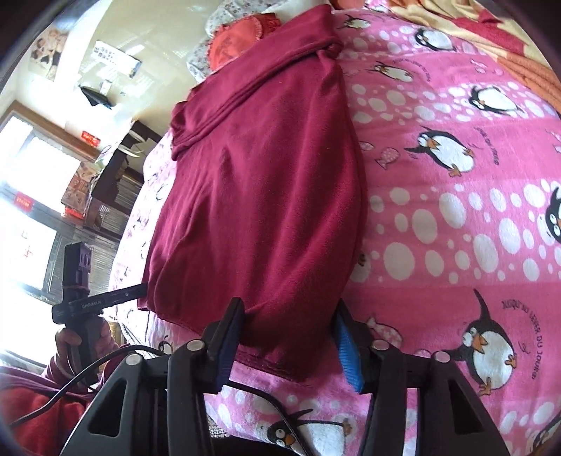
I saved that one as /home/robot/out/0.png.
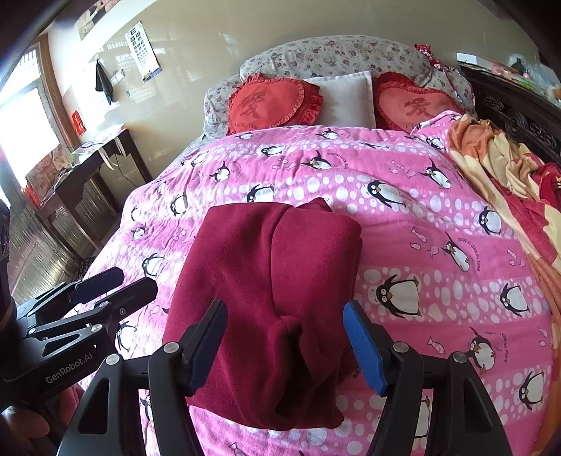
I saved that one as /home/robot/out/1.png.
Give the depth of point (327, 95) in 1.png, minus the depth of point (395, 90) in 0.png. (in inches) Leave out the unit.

18.5

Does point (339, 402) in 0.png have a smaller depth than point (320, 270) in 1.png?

yes

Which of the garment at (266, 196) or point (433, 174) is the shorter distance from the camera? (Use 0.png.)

point (433, 174)

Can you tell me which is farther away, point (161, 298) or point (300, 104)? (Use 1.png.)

point (300, 104)

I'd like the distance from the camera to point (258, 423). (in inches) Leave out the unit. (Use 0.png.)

4.5

